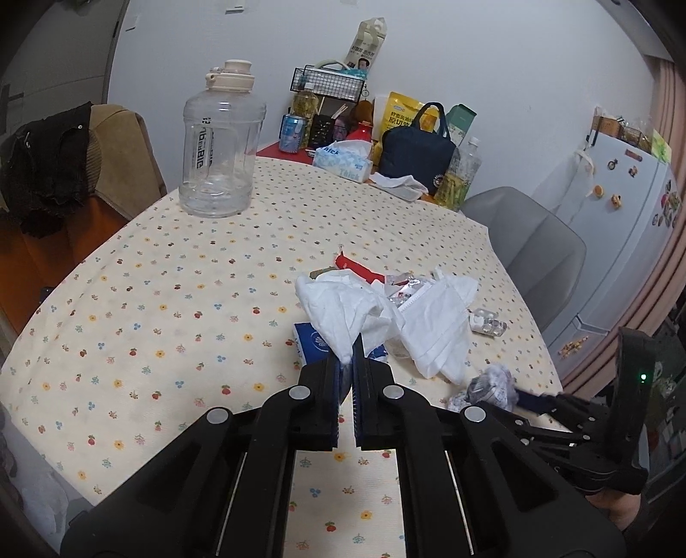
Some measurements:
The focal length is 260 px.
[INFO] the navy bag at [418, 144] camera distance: 27 inches
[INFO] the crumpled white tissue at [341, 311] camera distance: 4 inches
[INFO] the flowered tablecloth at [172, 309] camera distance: 8 inches
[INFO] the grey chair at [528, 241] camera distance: 27 inches
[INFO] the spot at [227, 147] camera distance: 12 inches
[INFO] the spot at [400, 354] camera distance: 10 inches
